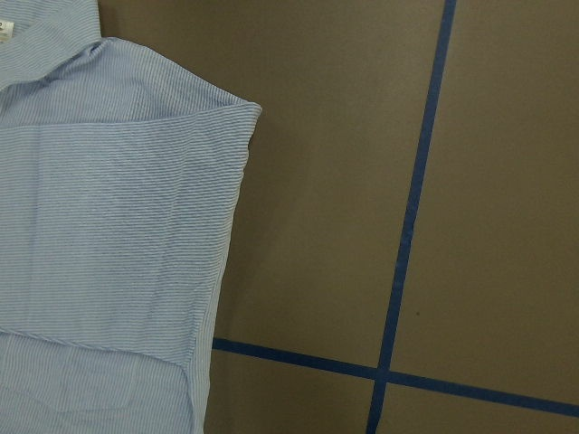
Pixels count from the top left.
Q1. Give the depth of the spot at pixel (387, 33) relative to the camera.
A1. Around 37.2 cm.

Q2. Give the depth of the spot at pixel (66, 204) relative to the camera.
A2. Around 36.3 cm.

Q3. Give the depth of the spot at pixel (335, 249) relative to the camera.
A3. Around 36.1 cm.

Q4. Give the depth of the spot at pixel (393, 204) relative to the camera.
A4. Around 36.3 cm.

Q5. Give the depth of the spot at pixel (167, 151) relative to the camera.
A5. Around 35.9 cm.

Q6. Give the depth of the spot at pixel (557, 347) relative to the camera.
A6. Around 35.3 cm.

